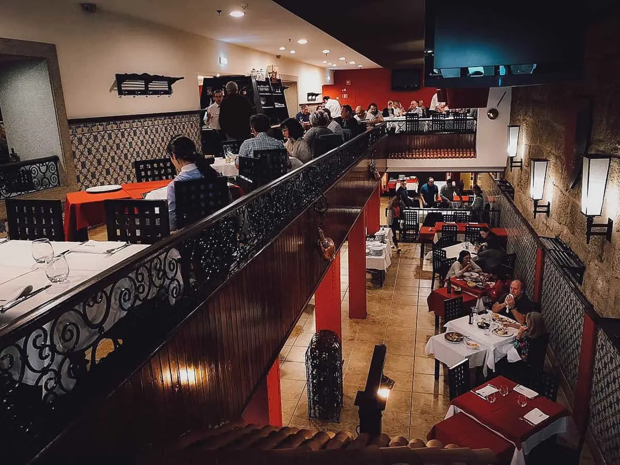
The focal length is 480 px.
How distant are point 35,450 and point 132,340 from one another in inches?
32.3

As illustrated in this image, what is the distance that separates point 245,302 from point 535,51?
3.41m

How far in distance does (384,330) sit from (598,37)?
6.84m

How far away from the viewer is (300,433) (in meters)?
3.16

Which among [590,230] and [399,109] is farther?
[399,109]

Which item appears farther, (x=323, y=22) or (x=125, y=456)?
(x=323, y=22)

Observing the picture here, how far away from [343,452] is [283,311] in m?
2.58

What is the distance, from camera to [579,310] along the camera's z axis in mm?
6359

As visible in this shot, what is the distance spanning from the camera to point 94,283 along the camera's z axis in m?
2.10

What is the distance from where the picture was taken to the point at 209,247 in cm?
333

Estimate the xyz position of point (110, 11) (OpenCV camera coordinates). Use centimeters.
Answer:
(-364, -404, 876)

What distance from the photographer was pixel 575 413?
6.32 meters

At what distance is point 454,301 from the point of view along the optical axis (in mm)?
8914

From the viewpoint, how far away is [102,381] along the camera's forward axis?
7.36ft

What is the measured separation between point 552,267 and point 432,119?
7.57 metres

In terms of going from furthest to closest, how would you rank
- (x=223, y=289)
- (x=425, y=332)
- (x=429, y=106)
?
(x=429, y=106) > (x=425, y=332) > (x=223, y=289)

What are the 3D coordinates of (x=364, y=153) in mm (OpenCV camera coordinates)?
(1106, -1599, 9742)

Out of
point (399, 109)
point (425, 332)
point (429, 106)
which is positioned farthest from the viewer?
point (429, 106)

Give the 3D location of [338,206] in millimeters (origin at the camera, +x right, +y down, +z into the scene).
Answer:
(439, -392, 7352)

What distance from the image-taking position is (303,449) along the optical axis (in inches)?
101

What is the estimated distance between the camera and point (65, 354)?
2.00 metres

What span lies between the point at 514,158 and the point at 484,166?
2.18 metres
